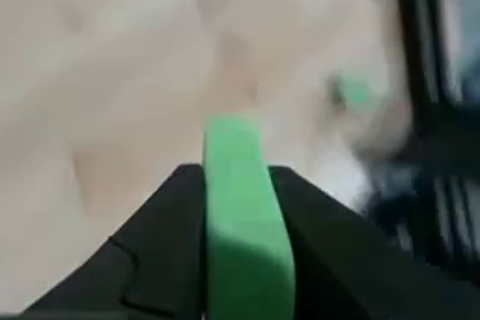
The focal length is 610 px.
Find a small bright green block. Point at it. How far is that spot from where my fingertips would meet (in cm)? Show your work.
Where the fingertips would meet: pixel (233, 190), depth ≈ 11.0 cm
Small bright green block: pixel (243, 244), depth ≈ 7.7 cm
Forward = object depth − fingertip depth = 7.7 − 11.0 = -3.3 cm
Right of the fingertips ≈ -0.2 cm
Down from the fingertips ≈ 0.1 cm
Total distance = √(forward² + right² + down²) = √((-3.3)² + (-0.2)² + 0.1²) = 3.3 cm
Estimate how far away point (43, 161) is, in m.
0.285
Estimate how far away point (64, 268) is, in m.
0.299
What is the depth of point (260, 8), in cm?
41.6
